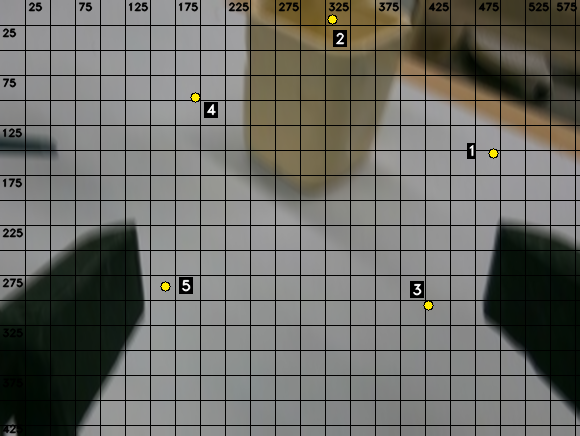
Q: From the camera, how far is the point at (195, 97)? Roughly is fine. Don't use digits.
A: Three hundred sixty-two millimetres
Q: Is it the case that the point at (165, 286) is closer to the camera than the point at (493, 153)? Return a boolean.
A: True
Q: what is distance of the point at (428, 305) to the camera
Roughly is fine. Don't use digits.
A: Two hundred thirty-eight millimetres
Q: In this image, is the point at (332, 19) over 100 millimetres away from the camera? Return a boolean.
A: True
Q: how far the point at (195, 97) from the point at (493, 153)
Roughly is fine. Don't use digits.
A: Two hundred sixty-six millimetres
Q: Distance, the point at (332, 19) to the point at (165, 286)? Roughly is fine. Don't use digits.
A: Two hundred thirteen millimetres
